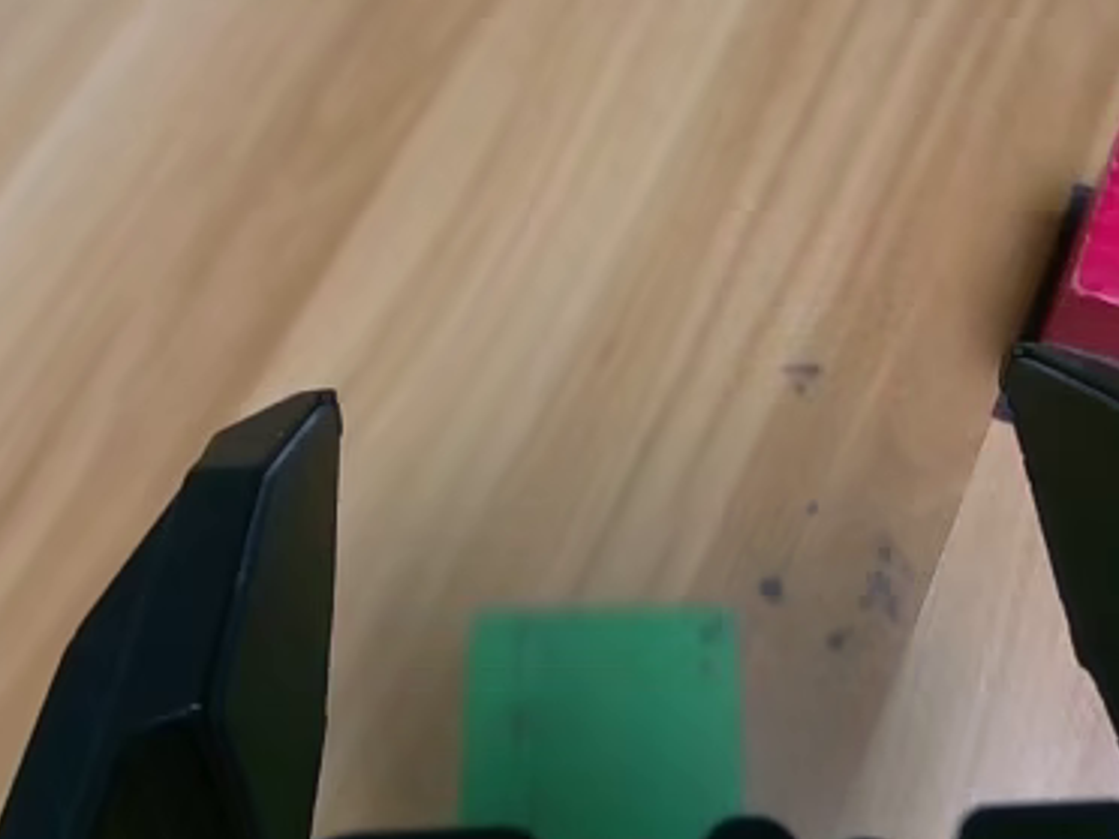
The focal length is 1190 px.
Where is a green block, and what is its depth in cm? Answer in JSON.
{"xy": [597, 732], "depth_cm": 17.4}
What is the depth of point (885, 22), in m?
0.27
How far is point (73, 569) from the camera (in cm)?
24.4
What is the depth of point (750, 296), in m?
0.25
